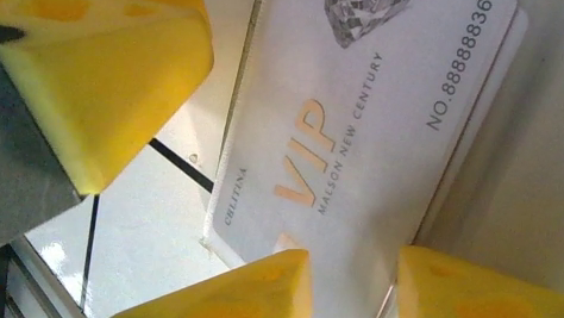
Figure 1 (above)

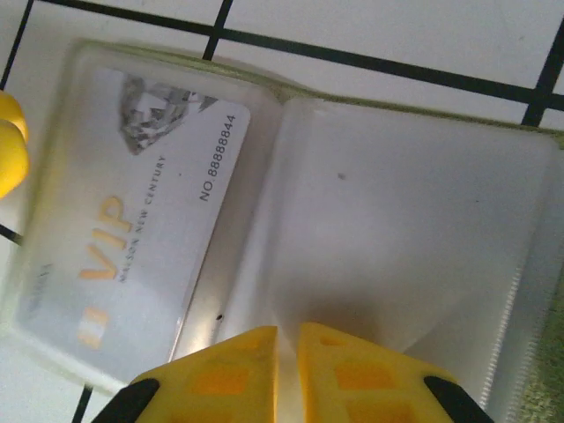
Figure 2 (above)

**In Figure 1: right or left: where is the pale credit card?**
right

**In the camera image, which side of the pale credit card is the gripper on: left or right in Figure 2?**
right

